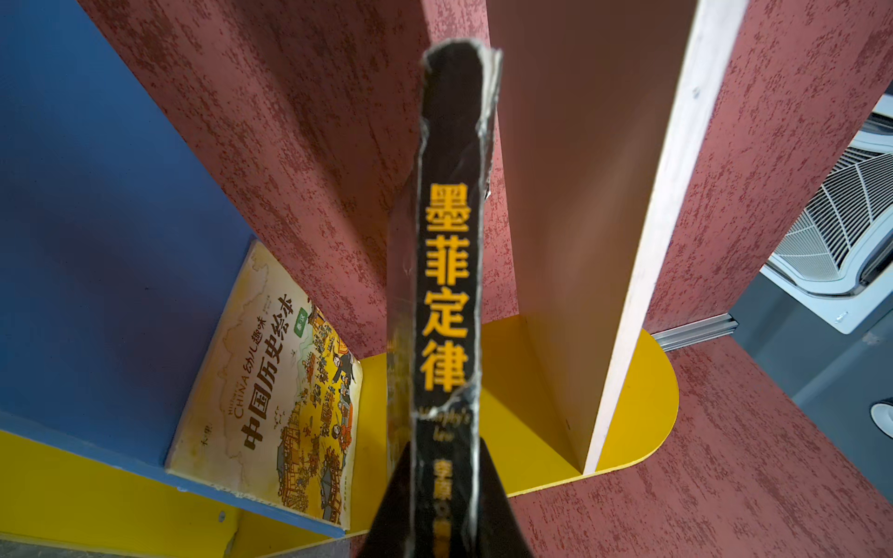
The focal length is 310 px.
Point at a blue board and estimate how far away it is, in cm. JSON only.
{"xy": [125, 237], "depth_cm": 18.6}
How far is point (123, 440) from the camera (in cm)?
16.0
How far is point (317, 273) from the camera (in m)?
0.479
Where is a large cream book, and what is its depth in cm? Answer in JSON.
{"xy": [268, 421], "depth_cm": 25.8}
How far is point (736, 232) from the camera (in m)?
0.559
